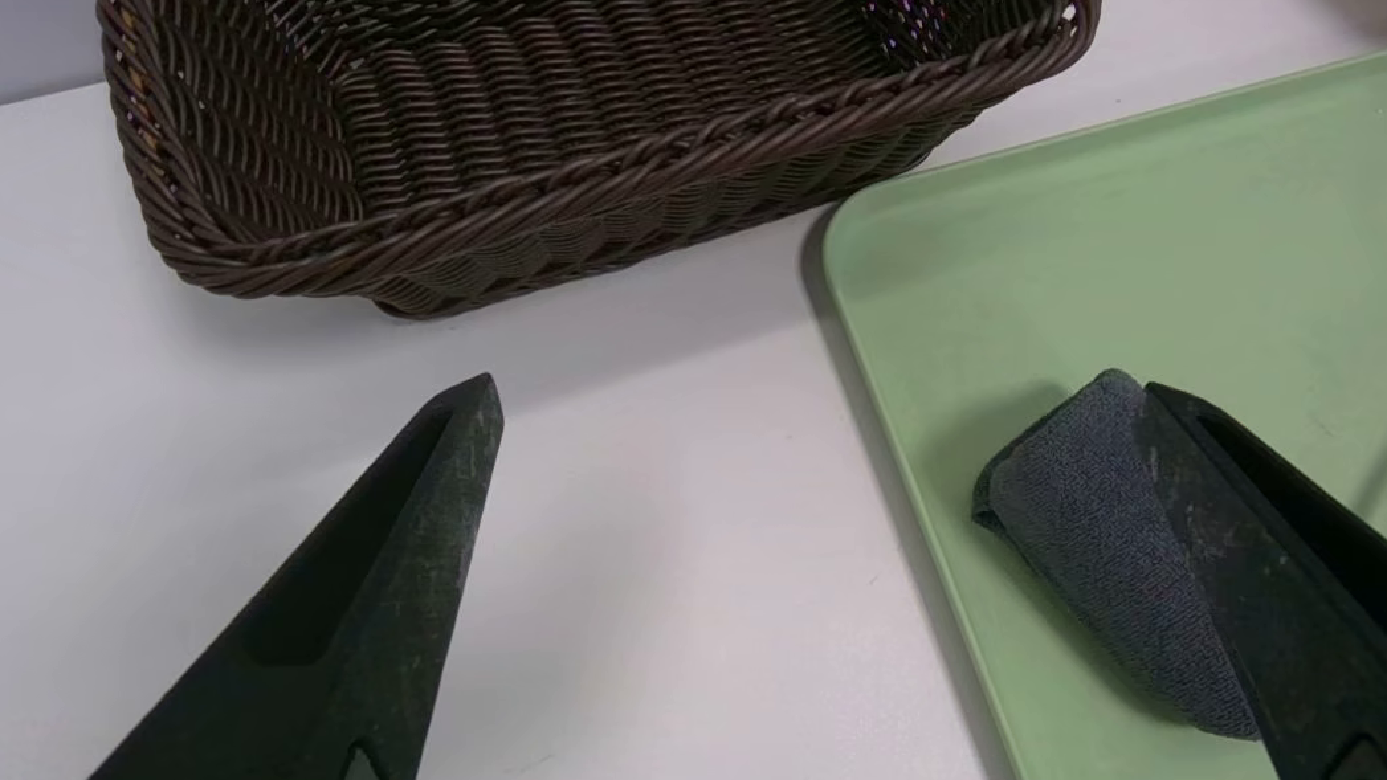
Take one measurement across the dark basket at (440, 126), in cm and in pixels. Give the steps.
Physical span ≈ 26.1 cm
Edges: (119, 133), (949, 133)
Apparent span = 949 − 119 = 830 px
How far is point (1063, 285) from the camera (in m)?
0.34
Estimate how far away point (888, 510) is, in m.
0.31
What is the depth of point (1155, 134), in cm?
36.3
